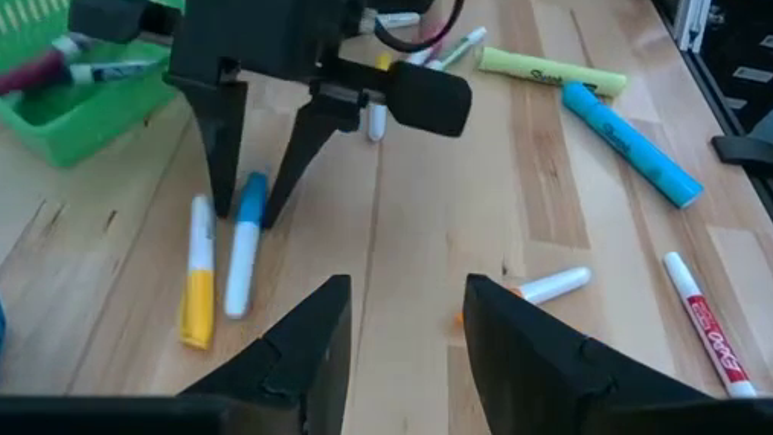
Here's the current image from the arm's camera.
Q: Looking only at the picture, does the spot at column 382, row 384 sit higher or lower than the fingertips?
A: lower
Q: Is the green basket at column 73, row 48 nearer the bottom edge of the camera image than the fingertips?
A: no
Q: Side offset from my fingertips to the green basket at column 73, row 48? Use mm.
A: left 191 millimetres
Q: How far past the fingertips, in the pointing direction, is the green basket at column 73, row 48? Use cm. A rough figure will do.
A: ~22 centimetres
